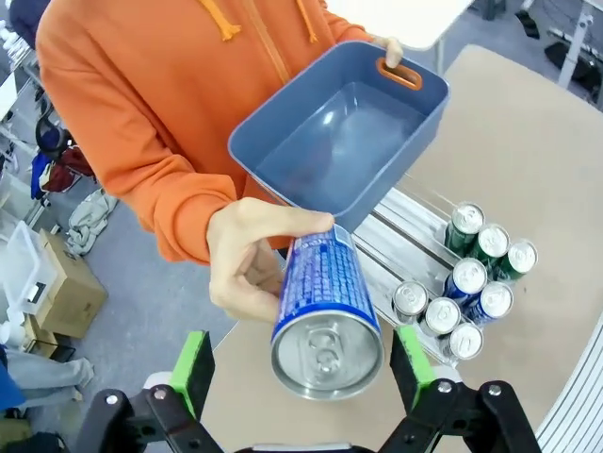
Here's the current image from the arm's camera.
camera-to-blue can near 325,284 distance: 17 centimetres
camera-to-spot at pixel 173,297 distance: 172 centimetres
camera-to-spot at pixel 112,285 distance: 186 centimetres
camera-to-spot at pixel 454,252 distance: 56 centimetres
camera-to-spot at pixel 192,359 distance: 12 centimetres
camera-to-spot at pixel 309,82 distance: 47 centimetres
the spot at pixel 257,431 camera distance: 56 centimetres
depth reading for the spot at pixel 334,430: 53 centimetres
